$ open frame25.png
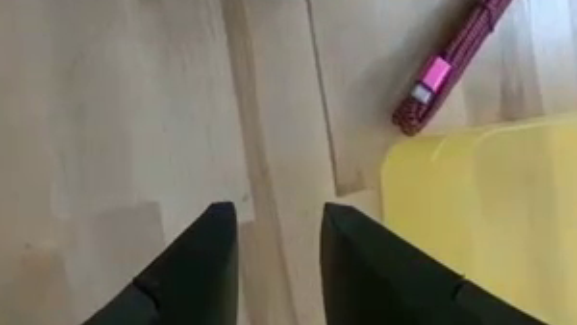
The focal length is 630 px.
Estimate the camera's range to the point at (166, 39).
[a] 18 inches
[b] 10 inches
[b]
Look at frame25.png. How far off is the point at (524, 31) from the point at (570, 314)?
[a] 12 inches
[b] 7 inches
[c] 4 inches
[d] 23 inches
[b]
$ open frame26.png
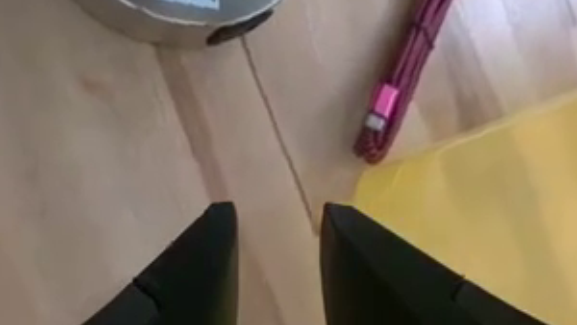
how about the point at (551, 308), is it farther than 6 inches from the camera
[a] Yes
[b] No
[a]
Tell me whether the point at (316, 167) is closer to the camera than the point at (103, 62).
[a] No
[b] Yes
[a]
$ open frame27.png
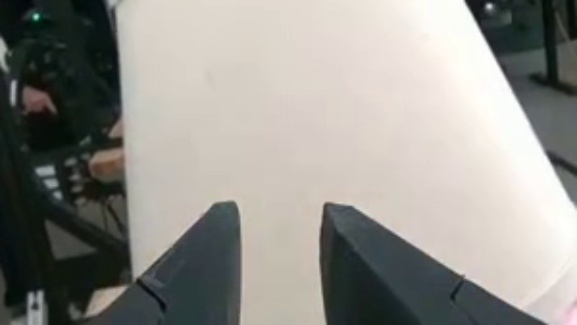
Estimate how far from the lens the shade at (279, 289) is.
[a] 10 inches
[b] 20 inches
[a]
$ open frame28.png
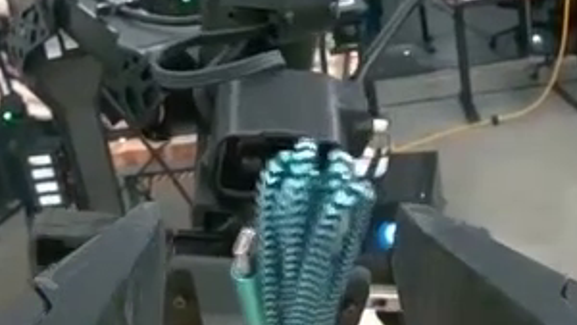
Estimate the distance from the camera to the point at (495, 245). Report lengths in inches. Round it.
4 inches
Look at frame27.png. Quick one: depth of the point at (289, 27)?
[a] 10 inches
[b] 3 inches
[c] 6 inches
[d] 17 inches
[a]
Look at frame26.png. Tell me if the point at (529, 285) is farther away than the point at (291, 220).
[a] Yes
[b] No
[a]
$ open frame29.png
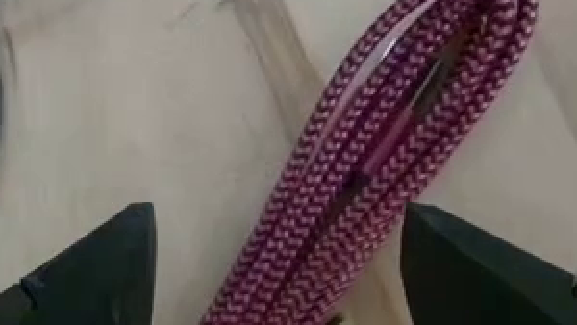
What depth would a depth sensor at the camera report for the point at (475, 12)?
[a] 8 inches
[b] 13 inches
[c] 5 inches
[c]
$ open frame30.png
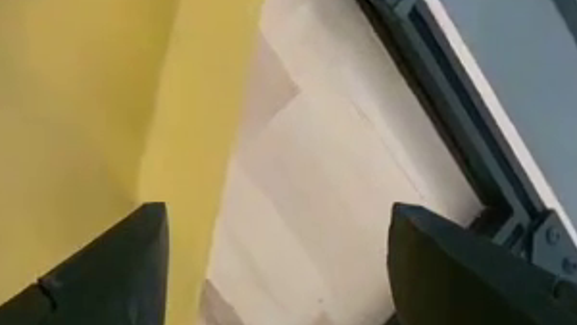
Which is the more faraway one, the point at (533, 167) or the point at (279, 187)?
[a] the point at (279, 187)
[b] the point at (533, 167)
[b]
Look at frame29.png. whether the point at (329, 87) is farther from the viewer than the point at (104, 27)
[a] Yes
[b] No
[b]
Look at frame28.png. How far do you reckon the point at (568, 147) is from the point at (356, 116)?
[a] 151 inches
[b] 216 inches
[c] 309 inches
[a]
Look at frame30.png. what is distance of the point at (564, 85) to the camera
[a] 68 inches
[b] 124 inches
[a]
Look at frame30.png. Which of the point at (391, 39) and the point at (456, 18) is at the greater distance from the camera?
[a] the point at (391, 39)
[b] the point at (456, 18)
[b]
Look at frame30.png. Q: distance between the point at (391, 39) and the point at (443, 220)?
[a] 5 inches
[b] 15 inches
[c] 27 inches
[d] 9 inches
[d]
